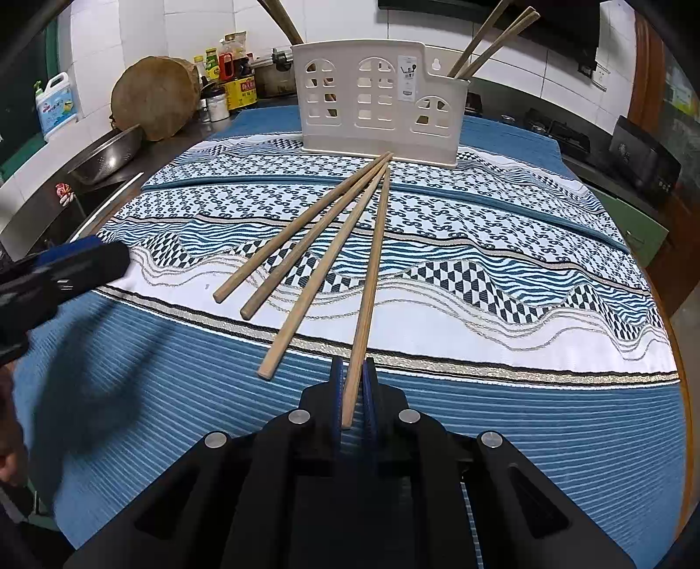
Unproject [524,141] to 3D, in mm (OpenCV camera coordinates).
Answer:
(316, -281, 346)

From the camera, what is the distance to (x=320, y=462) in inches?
2.54

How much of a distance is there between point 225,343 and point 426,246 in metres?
0.15

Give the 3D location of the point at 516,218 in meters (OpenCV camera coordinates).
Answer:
(0.156, -0.074, 0.208)

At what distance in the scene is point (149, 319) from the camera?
5.97 inches

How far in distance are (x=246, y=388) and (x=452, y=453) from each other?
0.10m

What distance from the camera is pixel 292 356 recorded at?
13.6 cm

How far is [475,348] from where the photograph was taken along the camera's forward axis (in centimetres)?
13.4

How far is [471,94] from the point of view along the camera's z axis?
1.903ft

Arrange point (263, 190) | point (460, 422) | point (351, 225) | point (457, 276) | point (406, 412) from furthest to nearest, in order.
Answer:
point (263, 190) → point (351, 225) → point (457, 276) → point (460, 422) → point (406, 412)

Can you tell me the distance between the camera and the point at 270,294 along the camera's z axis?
0.16 m

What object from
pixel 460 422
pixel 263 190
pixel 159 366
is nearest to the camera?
pixel 460 422

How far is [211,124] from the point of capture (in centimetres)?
58.4

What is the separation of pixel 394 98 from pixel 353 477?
1.018 feet

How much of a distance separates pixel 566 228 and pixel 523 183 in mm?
81

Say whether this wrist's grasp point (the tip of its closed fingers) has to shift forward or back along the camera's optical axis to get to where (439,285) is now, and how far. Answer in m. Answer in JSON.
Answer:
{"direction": "forward", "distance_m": 0.033}

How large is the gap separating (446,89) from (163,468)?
0.37 m

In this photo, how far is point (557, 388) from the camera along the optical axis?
11.4 centimetres

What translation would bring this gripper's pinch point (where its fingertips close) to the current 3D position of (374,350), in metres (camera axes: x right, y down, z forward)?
(0.012, -0.010, 0.007)

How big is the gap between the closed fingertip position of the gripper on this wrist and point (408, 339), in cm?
3.6

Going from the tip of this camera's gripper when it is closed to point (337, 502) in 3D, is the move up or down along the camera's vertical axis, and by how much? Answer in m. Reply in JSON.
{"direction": "down", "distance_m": 0.050}

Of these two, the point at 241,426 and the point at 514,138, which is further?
the point at 514,138

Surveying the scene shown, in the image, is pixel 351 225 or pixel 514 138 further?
pixel 514 138

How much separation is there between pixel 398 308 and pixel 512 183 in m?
0.23

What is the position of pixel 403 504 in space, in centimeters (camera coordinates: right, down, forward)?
(2.3, 8.8, 8.9)

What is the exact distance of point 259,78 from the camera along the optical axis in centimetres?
68.2

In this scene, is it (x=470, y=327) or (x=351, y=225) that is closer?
(x=470, y=327)
